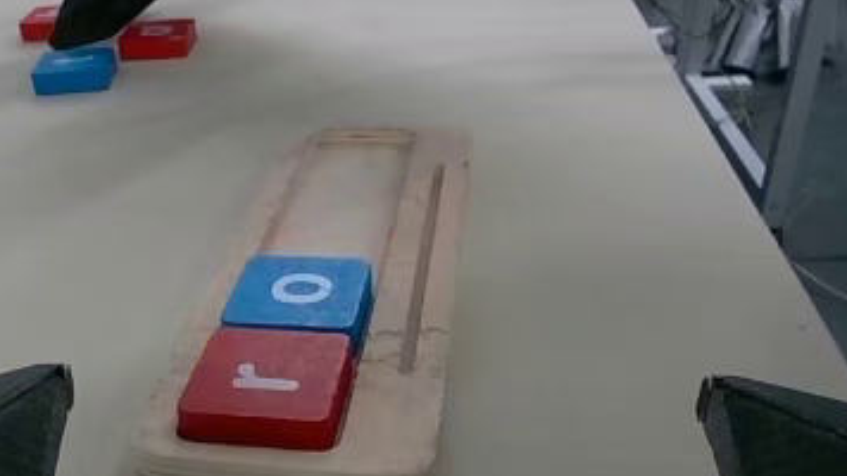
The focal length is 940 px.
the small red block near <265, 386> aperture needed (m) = 0.032
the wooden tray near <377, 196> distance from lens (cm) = 26.7
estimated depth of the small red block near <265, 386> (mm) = 185
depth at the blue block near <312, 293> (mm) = 210
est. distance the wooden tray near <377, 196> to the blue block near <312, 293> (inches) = 2.6
